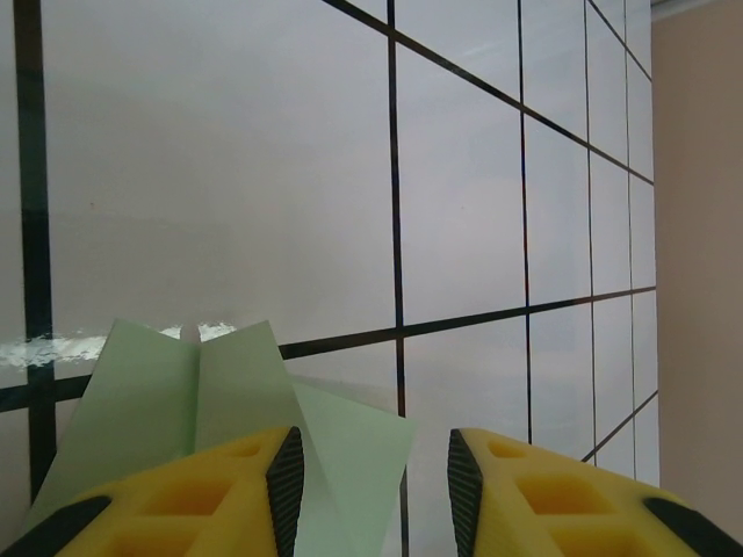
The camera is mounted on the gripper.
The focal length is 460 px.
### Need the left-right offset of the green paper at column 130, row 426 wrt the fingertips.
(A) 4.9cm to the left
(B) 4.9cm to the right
A

